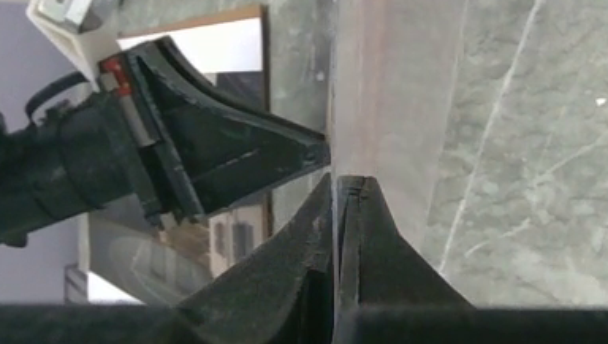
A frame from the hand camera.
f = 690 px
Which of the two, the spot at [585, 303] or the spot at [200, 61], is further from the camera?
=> Of the spot at [585, 303] and the spot at [200, 61], the one farther from the camera is the spot at [200, 61].
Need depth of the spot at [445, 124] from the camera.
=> The estimated depth of the spot at [445, 124] from the camera is 35.1 cm.
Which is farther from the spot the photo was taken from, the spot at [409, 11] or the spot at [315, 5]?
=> Of the spot at [409, 11] and the spot at [315, 5], the camera is farther from the spot at [315, 5].
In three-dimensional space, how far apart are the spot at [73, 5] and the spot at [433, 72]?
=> The distance separating the spot at [73, 5] and the spot at [433, 72] is roughly 18.7 cm.
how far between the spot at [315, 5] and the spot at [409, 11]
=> The distance from the spot at [315, 5] to the spot at [409, 11] is 9.0 cm.
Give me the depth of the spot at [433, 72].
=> The estimated depth of the spot at [433, 72] from the camera is 35.5 cm.
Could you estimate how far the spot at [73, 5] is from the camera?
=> Measured from the camera, the spot at [73, 5] is 35.5 cm away.
